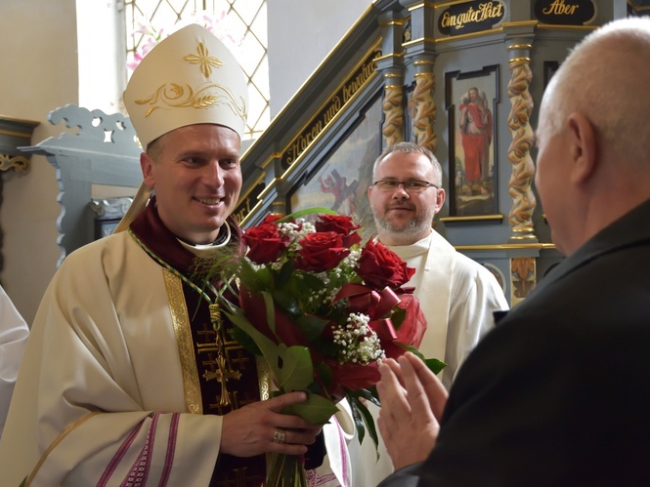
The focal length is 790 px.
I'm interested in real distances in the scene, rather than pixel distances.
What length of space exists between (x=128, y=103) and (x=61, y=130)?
28.7 ft

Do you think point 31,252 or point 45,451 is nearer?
point 45,451

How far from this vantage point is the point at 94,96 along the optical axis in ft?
36.7

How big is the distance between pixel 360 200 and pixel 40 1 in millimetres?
6958

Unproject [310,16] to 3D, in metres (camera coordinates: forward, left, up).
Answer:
(9.05, 0.17, 2.60)

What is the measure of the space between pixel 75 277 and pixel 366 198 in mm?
4512

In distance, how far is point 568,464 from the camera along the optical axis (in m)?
1.09

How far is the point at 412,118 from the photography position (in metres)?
6.15

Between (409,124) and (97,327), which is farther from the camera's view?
(409,124)

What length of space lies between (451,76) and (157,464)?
4.50m

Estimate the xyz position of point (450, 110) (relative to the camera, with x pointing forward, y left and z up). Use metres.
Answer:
(6.01, -0.95, 1.01)

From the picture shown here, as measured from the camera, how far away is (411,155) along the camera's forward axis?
157 inches

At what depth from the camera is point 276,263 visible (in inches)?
80.8

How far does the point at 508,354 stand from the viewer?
3.77ft

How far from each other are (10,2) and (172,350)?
35.1ft

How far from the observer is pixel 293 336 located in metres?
2.00

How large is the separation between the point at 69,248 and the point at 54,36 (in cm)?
361

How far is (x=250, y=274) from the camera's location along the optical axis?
204 centimetres

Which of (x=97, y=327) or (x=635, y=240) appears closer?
(x=635, y=240)

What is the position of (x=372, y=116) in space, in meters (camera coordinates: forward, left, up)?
(6.70, -0.41, 1.07)

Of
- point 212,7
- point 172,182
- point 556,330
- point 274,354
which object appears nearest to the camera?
point 556,330

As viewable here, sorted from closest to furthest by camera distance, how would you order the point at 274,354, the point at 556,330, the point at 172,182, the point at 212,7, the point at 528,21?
the point at 556,330 < the point at 274,354 < the point at 172,182 < the point at 528,21 < the point at 212,7

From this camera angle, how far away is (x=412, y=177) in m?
3.96
